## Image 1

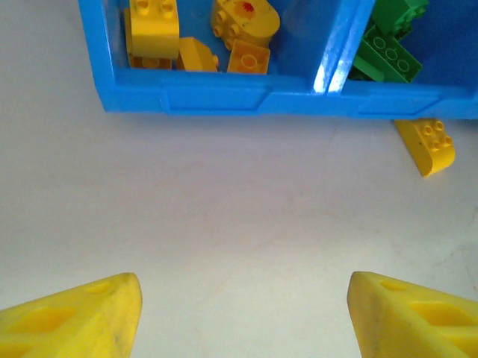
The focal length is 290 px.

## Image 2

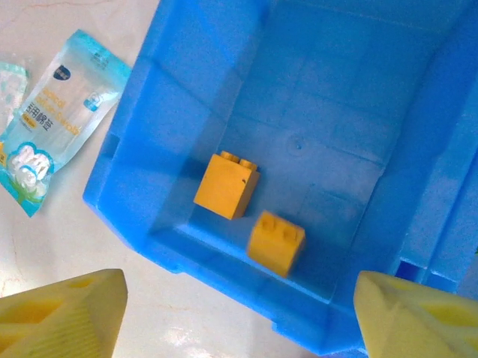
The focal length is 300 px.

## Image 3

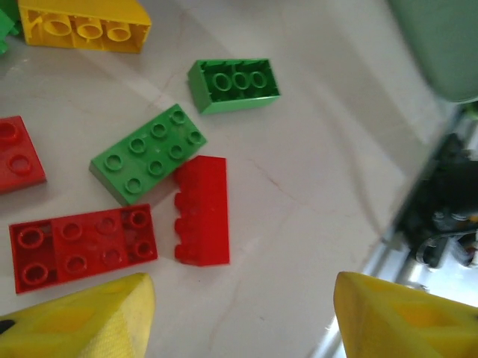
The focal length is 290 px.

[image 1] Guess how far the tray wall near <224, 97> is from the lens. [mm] about 200 millimetres
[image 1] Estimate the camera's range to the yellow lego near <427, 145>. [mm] about 268 millimetres
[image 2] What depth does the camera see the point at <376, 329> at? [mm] about 81 millimetres
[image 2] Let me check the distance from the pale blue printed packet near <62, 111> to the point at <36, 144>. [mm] about 42 millimetres
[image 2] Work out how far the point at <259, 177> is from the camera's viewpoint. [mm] about 231 millimetres
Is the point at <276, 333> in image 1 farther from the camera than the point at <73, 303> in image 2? yes
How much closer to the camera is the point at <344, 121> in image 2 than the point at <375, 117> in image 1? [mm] 38 millimetres
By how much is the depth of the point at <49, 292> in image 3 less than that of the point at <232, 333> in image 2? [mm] 88 millimetres
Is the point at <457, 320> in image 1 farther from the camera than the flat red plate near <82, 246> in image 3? no
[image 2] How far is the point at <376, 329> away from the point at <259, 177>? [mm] about 158 millimetres
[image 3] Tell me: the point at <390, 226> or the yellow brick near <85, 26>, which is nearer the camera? the yellow brick near <85, 26>
